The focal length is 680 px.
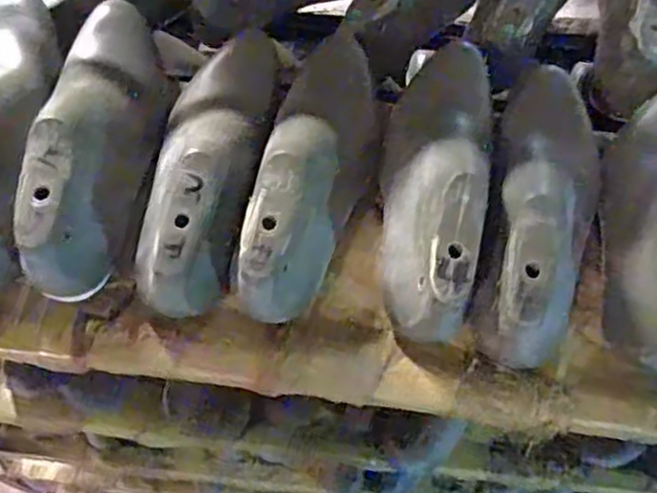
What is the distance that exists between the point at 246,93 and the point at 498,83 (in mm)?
201

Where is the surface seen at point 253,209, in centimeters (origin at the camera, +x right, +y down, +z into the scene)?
(-4.5, -2.3, 40.2)

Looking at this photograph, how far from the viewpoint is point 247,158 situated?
0.43 m

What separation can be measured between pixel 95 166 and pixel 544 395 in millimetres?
314

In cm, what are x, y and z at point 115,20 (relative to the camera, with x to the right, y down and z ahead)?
(-16.7, -17.7, 51.0)

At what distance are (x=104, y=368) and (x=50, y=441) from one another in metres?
0.46

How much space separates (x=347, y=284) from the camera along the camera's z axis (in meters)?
0.47

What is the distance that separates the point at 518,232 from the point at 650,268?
0.10m

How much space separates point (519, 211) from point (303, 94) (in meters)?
0.19

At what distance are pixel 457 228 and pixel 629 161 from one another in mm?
181

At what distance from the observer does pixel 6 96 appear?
446 millimetres

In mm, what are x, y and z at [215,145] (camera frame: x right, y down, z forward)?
(-70, -63, 411)

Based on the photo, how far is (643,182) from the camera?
0.49 metres

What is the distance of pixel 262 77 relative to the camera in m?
0.51

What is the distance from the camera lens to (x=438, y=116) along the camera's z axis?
19.99 inches

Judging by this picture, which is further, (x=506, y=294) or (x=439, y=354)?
(x=439, y=354)

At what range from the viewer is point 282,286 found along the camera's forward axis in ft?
1.36

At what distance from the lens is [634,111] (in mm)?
529

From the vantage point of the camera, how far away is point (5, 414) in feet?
2.05
